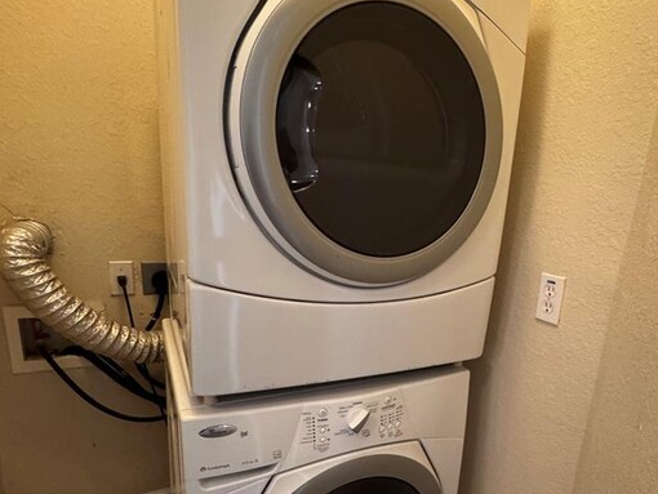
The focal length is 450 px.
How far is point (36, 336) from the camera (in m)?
1.30
